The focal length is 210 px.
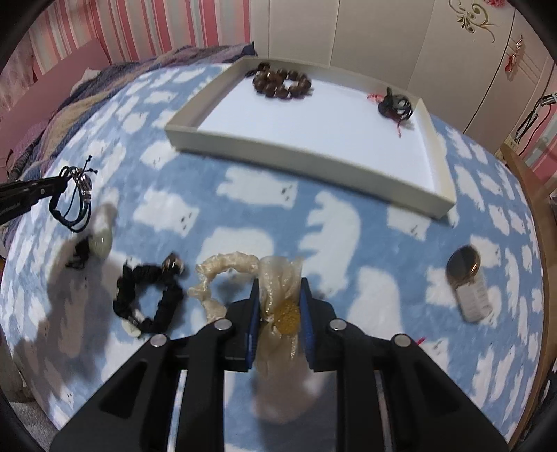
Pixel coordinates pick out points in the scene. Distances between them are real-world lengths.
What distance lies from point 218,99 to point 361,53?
0.882 metres

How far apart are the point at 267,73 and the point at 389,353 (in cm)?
37.9

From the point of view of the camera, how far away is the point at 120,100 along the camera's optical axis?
30.4 centimetres

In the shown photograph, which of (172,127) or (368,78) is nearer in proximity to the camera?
(172,127)

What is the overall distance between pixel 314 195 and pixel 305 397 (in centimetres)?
17.9

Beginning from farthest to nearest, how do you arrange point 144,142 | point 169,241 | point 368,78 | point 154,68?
point 154,68 > point 368,78 > point 144,142 > point 169,241

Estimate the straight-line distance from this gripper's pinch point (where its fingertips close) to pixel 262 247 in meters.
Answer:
0.055

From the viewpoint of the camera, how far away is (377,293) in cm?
16.1

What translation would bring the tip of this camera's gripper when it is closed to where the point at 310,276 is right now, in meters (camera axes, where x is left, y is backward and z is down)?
(-0.024, -0.039, 0.002)

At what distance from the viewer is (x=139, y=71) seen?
92.7 cm

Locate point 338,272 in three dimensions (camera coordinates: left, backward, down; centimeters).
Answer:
(-4.9, -17.0, 3.6)

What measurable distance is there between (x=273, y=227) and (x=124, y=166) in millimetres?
214

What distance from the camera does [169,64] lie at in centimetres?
88.1

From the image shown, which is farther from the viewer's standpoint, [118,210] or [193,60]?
[193,60]

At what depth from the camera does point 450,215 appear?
0.656ft

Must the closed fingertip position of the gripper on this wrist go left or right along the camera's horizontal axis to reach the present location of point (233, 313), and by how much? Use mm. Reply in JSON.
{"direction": "left", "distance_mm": 21}

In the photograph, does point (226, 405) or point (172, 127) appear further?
point (172, 127)

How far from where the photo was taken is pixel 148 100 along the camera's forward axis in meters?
0.287

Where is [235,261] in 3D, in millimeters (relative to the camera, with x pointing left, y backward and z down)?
(29, -139, 22)

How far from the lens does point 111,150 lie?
0.231 meters

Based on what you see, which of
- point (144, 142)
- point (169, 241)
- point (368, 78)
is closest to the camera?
point (169, 241)

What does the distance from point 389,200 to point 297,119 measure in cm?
15.5

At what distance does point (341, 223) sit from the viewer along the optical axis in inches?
7.50

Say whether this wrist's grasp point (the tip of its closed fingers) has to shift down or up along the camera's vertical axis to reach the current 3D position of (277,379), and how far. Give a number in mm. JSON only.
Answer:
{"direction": "down", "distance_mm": 76}

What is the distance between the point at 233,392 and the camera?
124mm

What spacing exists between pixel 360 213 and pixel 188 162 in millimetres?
192

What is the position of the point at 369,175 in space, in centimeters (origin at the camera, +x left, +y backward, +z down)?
(-8.4, -18.1, -4.9)
